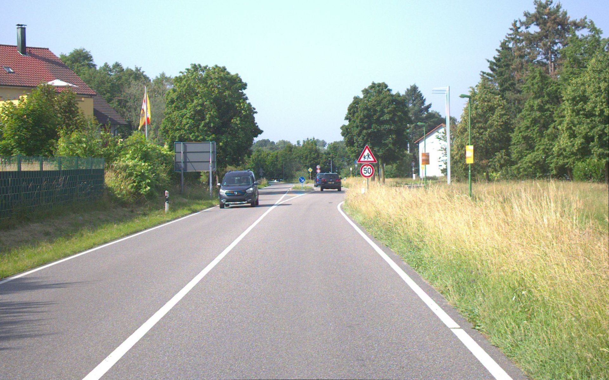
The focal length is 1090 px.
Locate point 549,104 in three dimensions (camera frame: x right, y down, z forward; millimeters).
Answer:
(17894, -5852, 78630)

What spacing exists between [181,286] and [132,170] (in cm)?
3158

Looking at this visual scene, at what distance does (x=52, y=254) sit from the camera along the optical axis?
21413 millimetres

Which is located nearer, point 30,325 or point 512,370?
point 512,370

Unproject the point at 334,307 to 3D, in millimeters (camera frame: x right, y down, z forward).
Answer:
(365, 1398, 12554)

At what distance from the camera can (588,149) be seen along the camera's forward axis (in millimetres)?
58824

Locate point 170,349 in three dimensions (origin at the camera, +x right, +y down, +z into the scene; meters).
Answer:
(-1.16, 1.43, 9.58)

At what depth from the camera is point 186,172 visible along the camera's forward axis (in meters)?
68.5

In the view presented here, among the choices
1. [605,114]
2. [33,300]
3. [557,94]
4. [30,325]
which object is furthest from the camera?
[557,94]

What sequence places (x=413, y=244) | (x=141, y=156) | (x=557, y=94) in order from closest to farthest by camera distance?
(x=413, y=244) < (x=141, y=156) < (x=557, y=94)

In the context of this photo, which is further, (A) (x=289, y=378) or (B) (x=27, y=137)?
(B) (x=27, y=137)

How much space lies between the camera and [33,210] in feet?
94.6

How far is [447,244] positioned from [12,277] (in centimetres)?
698

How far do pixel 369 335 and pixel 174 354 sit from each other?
2.10 meters

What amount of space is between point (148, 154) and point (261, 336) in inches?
1744

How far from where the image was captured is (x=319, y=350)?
9.50 metres

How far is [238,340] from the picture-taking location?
1005cm

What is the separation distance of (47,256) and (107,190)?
2048 cm

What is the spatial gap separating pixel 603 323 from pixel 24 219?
21.8 metres

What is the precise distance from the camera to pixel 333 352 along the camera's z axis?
369 inches

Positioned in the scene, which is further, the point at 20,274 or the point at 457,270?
the point at 20,274

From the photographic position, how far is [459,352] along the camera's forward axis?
943cm

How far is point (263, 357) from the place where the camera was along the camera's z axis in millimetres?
9128
